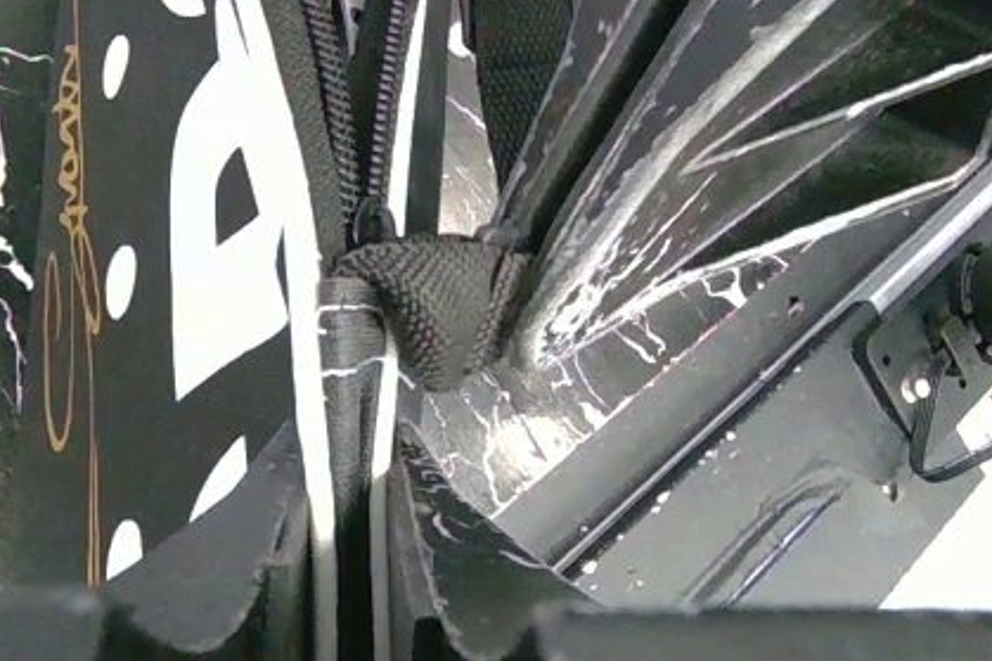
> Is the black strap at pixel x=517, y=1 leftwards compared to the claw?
No
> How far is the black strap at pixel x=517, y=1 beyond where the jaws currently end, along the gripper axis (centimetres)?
About 6.7cm
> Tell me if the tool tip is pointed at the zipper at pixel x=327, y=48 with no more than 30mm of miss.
No
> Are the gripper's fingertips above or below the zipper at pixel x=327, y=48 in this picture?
Below
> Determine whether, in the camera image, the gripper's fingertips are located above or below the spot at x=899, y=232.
Below
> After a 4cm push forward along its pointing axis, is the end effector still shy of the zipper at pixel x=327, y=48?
No
